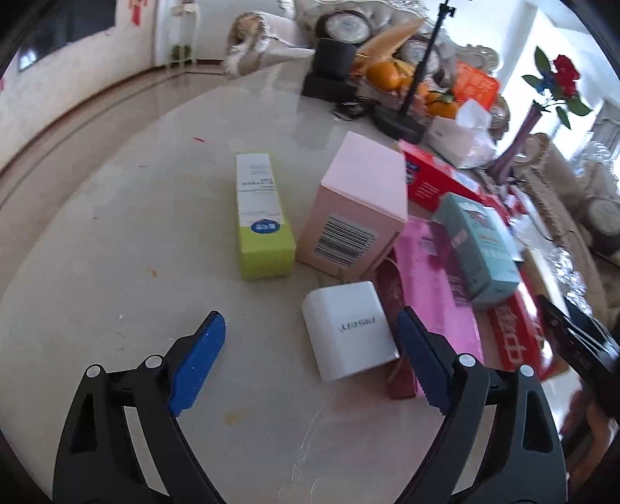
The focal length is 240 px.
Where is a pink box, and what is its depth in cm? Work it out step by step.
Pixel: (357, 205)
Edge pixels: (316, 193), (402, 231)
Apparent size = √((402 - 316)² + (231 - 193)²) = 94 px
Real size ≈ 4.4 cm
Depth = focal length × real size / apparent size = 240 × 4.4 / 94 = 11.2 cm
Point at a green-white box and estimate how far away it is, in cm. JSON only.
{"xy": [262, 217], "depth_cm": 12.8}
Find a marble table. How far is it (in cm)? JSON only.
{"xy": [116, 240], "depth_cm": 12.7}
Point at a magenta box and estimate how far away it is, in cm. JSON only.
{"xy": [437, 299], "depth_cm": 12.3}
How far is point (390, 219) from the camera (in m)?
0.103
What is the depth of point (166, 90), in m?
1.621
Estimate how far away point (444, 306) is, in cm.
12.1
